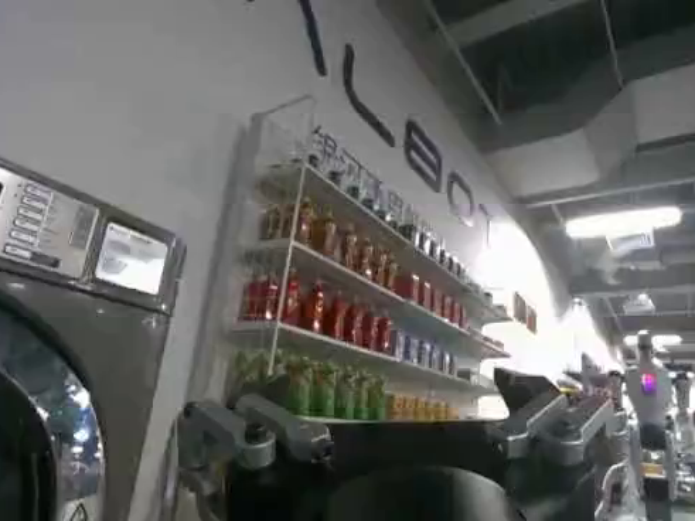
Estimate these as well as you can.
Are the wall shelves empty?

No, they hold rows of drinks.

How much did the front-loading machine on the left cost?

Can't tell from the photo.

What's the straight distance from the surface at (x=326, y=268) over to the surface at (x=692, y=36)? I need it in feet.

13.2

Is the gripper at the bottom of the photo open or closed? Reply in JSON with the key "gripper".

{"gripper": "open"}

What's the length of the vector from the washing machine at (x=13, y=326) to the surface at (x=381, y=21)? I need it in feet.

10.5

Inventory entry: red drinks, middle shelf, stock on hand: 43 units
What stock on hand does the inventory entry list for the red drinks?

The entry lists 43 units of the red drinks.

